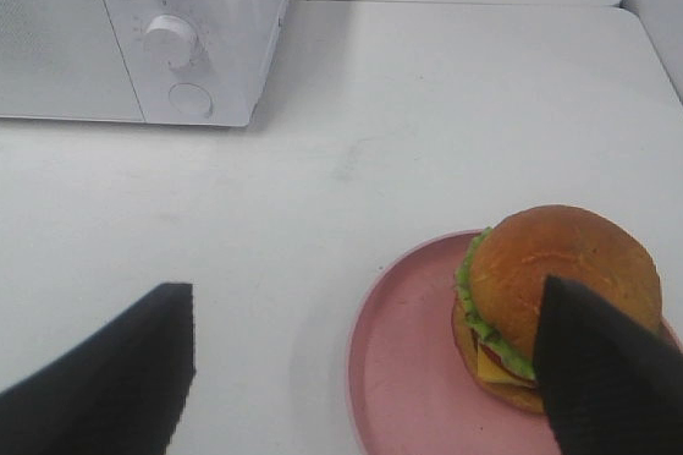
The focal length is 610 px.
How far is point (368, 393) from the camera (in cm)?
38.5
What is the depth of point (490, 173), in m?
0.523
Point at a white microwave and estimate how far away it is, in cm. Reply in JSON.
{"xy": [125, 9], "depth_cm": 46.3}
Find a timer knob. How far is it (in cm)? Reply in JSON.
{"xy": [171, 37], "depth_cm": 45.8}
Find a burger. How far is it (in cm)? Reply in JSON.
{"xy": [565, 241], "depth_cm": 33.7}
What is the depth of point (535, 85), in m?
0.609
